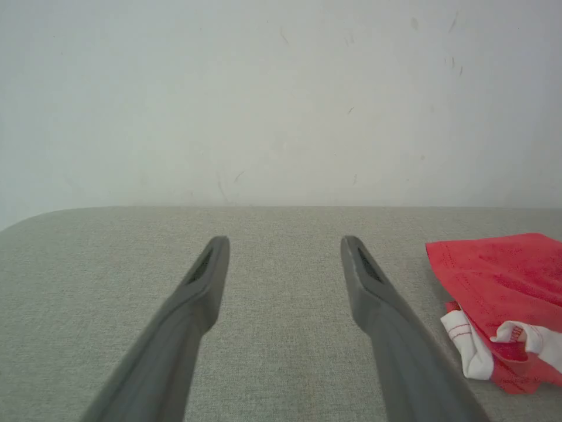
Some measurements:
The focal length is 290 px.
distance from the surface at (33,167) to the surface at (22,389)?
49.8 centimetres

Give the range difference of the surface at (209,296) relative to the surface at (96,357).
-13.2 centimetres

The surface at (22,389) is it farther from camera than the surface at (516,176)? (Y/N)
N

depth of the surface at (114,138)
52.1 centimetres

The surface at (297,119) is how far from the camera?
50.6 centimetres

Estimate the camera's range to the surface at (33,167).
54.6 centimetres

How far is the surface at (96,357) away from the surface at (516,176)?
74.6 centimetres

